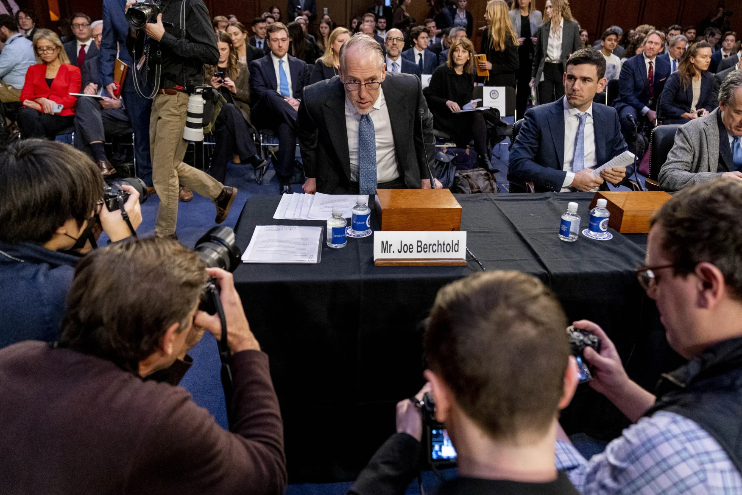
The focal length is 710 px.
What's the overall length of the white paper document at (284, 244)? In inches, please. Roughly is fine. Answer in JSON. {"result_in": 10}
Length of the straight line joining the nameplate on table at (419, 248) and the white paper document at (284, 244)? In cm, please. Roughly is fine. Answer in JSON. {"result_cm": 43}
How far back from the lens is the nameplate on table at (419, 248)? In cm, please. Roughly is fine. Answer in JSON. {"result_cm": 214}
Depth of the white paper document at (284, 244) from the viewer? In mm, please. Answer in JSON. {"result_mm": 2243}
